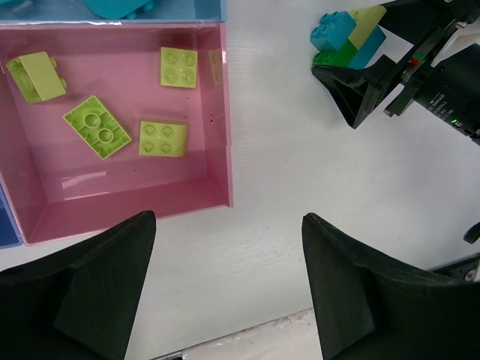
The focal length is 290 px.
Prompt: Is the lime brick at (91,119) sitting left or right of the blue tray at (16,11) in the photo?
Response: right

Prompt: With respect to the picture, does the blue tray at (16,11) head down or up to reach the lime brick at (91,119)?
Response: down

